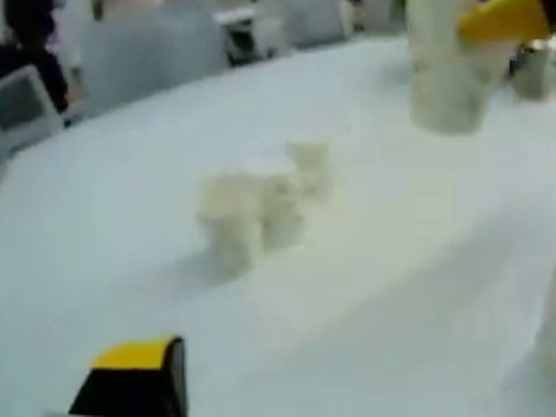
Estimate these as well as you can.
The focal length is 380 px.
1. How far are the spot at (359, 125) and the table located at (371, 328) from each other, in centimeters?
42.9 centimeters
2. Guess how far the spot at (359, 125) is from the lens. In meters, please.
0.649 meters
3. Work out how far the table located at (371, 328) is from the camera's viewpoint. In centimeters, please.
30.6 centimeters
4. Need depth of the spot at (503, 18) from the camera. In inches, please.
6.1 inches
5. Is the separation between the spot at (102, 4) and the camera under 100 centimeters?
no
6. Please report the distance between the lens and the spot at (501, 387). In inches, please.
8.9 inches
